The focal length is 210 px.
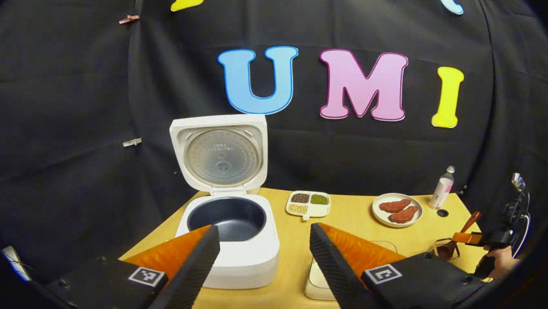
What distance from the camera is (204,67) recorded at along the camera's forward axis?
75.5 centimetres

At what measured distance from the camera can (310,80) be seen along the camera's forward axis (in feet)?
2.370

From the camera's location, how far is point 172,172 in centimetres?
100.3

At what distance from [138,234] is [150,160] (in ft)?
1.689

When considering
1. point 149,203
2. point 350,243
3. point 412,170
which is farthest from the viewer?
point 149,203

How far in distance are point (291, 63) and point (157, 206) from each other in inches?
43.06

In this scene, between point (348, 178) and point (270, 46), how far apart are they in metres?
0.690

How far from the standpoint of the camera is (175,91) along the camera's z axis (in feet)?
2.681

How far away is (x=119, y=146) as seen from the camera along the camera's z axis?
79.4 centimetres

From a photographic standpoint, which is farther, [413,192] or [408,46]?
[413,192]

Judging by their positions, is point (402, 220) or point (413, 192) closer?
point (402, 220)

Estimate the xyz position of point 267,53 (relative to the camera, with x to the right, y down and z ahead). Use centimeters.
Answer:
(-2.1, -43.2, 69.5)

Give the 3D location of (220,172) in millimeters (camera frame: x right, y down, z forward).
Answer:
(-143, 58, 545)

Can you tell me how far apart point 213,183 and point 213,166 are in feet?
0.205

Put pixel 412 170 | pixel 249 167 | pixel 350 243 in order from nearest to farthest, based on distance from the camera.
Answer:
pixel 350 243, pixel 249 167, pixel 412 170

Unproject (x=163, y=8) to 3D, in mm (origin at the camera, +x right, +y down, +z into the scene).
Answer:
(-508, -764, 620)

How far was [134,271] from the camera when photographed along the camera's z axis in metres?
0.065

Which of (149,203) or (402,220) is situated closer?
(402,220)

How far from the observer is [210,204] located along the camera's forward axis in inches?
21.24

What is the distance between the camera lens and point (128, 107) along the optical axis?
80.9 cm

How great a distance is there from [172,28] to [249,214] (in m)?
0.919

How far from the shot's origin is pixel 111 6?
481 millimetres

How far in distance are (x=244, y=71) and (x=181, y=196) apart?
2.699 feet
